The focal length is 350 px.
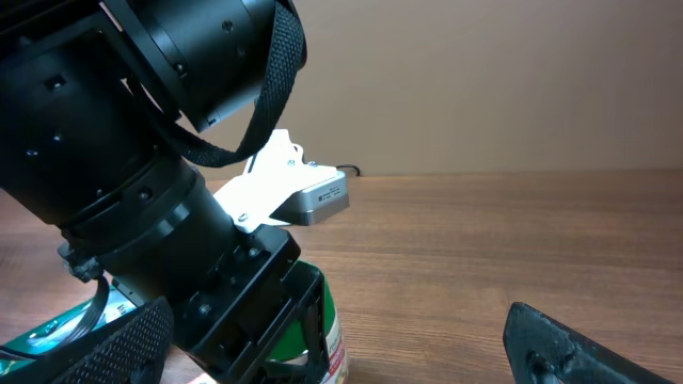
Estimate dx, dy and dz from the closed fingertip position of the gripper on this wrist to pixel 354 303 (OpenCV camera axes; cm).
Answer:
(1.7, 8.0, 25.9)

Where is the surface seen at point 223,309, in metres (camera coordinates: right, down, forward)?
(-0.045, 0.046, 0.135)

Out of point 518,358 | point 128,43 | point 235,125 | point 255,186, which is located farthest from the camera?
point 235,125

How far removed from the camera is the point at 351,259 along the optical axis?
0.422 m

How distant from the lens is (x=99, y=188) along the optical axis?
0.116 metres

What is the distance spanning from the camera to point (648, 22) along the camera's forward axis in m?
0.454

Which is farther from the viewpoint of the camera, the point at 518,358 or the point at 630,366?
the point at 518,358

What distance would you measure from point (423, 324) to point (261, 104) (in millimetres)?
271

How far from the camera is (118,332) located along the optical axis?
0.239 ft

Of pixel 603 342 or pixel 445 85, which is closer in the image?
pixel 603 342

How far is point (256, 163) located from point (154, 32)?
10.9 centimetres

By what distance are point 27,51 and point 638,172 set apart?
71.1 cm

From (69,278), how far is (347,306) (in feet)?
1.242

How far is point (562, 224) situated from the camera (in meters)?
0.436

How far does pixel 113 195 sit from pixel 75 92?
3.5 cm

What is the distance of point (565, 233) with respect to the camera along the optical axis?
42.0cm

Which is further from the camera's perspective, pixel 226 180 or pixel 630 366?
pixel 226 180

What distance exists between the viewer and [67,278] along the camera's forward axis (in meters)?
0.454

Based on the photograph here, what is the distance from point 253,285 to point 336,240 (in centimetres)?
32.4

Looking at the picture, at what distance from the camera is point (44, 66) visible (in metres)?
0.102

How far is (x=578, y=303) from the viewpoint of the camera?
32.1 cm

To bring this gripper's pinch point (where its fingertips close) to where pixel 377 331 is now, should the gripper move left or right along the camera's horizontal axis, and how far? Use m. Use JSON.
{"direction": "right", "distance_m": 0.036}

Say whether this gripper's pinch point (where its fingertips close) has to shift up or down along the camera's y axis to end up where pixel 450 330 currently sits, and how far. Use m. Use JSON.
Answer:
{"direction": "down", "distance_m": 0.091}

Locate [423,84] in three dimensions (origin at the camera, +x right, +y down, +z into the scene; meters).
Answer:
(0.134, -0.168, 0.548)

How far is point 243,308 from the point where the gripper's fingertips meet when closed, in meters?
0.058

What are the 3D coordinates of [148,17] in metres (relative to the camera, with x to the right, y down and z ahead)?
(-0.061, -0.056, 0.111)

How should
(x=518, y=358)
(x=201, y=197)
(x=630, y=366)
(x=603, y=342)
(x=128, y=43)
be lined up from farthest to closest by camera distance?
(x=603, y=342) → (x=201, y=197) → (x=128, y=43) → (x=518, y=358) → (x=630, y=366)
